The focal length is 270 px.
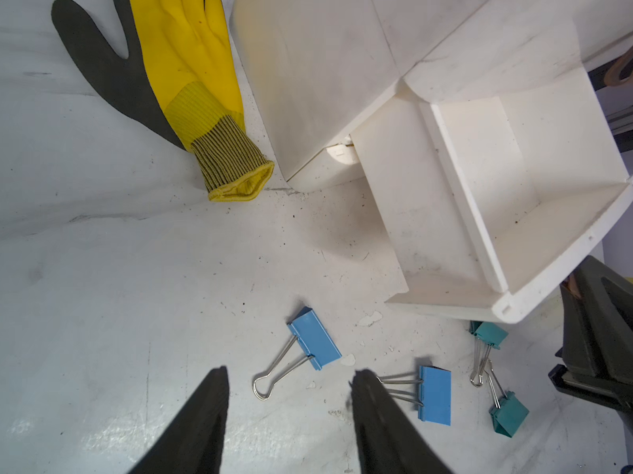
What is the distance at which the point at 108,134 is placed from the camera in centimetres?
20.0

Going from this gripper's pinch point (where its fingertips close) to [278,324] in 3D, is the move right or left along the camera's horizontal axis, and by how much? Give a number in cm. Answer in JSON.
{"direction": "left", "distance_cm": 2.8}

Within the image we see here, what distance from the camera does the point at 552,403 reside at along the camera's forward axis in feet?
1.46

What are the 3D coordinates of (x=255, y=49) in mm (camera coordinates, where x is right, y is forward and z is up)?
(-56, 236, 160)

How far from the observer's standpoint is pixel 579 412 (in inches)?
18.83

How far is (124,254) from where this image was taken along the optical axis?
0.19 m

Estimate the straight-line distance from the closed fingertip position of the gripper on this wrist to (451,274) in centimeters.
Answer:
12.6

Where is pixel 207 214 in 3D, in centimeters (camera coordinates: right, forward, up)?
(-9.8, 22.9, 1.9)

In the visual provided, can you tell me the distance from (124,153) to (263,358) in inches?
7.89

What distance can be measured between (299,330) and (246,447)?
9.7 centimetres

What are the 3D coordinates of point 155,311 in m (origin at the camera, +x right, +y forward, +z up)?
(-0.127, 0.199, -0.054)

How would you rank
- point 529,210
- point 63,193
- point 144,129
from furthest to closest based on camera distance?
point 529,210, point 144,129, point 63,193

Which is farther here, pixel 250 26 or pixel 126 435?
pixel 250 26

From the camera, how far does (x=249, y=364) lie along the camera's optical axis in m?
0.23

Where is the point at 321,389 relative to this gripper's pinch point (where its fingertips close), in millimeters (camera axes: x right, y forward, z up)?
(11, 163, -88)

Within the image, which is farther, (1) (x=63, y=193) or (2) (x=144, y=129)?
(2) (x=144, y=129)

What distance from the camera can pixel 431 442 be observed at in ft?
1.04

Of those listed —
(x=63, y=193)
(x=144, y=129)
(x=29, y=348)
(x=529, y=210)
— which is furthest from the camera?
(x=529, y=210)

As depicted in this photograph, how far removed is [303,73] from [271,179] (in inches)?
3.86

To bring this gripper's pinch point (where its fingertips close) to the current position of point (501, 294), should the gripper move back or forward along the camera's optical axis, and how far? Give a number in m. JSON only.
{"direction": "forward", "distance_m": 0.060}

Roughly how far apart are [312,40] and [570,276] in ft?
0.85

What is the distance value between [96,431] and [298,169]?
0.24m

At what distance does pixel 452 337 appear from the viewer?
1.180 ft

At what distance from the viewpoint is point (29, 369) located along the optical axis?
0.16 m

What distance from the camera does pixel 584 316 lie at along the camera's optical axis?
22.3 centimetres

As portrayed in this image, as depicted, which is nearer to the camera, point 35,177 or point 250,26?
point 35,177

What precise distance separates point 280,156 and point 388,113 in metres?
0.12
